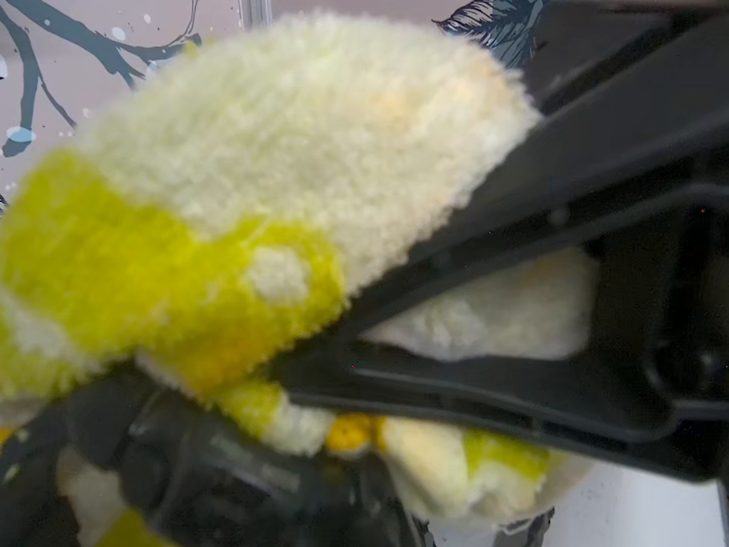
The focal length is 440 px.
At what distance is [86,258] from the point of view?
0.176 ft

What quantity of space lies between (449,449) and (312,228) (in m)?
0.044

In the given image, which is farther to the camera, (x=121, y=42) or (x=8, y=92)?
(x=121, y=42)

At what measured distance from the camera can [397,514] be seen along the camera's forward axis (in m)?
0.075

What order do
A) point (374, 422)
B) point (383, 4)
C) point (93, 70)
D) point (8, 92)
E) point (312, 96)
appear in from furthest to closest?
point (383, 4), point (93, 70), point (8, 92), point (374, 422), point (312, 96)

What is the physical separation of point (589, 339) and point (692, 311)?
0.055ft

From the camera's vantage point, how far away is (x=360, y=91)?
0.052 meters

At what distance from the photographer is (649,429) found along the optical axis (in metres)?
0.069

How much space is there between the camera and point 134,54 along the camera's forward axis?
631 millimetres

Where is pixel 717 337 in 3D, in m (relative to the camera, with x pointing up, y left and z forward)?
(-0.009, -0.051, 0.064)

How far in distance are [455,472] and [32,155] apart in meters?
0.668

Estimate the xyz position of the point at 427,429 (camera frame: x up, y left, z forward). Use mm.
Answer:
(-24, -11, 75)

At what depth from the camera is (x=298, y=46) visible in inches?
2.05

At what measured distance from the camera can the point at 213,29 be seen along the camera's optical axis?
0.733 metres

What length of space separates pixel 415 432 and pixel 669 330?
0.042 meters

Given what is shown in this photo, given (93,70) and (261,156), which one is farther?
(93,70)

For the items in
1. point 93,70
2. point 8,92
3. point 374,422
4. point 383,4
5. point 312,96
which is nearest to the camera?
point 312,96

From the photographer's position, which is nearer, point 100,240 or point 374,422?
point 100,240

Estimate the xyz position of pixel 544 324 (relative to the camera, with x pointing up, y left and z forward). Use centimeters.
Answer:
(-0.8, -3.1, 7.7)

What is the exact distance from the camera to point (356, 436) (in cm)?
7.3

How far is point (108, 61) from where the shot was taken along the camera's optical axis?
60.0 centimetres
